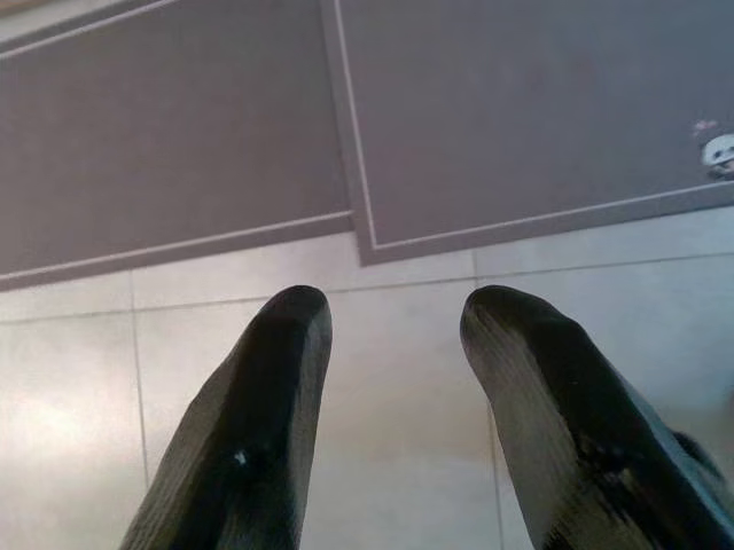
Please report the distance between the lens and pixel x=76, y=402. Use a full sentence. Pixel x=76, y=402 appears at a camera distance of 891 mm.
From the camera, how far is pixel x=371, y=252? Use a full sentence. Seen from the camera, pixel x=371, y=252 lies at a depth of 695 mm.
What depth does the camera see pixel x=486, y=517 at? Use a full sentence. The distance from the camera to pixel x=486, y=517 comes out to 644 mm.
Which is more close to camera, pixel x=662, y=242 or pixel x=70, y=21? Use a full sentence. Comparing how far pixel x=662, y=242 and pixel x=70, y=21 are from the camera, the nearer is pixel x=662, y=242.
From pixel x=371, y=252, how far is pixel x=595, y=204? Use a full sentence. Going straight from pixel x=371, y=252 to pixel x=595, y=204 covers 311 mm.
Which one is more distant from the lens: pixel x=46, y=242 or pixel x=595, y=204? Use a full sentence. Comparing how far pixel x=46, y=242 and pixel x=595, y=204 are from the camera, the farther is pixel x=46, y=242.
